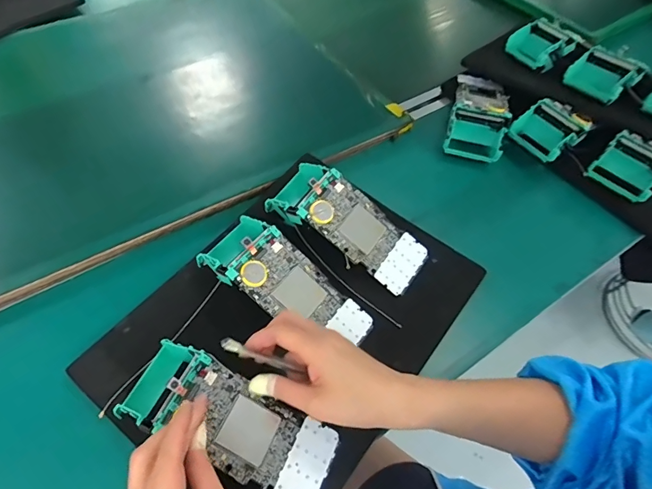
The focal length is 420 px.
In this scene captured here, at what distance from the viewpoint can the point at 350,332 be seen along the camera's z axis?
39.4cm

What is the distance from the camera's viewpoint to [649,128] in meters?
0.561

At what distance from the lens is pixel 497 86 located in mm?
625

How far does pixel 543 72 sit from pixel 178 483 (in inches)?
26.64

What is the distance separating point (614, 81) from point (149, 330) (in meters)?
0.654

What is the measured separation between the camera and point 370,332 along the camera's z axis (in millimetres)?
400

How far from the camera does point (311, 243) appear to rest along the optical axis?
439 mm

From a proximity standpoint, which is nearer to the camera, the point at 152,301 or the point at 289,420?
the point at 289,420

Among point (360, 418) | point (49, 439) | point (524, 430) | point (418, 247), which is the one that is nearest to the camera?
point (360, 418)

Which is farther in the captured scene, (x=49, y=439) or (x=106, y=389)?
(x=49, y=439)

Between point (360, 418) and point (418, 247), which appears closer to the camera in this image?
point (360, 418)

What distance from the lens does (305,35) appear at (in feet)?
4.734

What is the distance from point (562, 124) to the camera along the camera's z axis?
558mm

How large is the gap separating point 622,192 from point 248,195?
17.70 inches

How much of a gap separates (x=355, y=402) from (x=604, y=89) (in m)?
0.539

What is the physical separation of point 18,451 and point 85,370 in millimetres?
242

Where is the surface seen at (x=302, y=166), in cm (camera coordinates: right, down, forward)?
(-2.8, -8.7, 47.4)

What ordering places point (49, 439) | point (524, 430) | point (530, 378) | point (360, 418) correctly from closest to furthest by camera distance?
point (360, 418) < point (524, 430) < point (530, 378) < point (49, 439)

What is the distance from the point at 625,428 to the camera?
0.970 feet

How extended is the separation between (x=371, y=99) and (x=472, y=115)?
0.463 ft

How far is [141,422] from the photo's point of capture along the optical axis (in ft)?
0.990

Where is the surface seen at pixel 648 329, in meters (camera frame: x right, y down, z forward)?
(0.871, 0.234, 1.171)

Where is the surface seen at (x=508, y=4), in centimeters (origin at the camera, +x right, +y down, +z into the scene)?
(35.2, -46.5, 85.8)
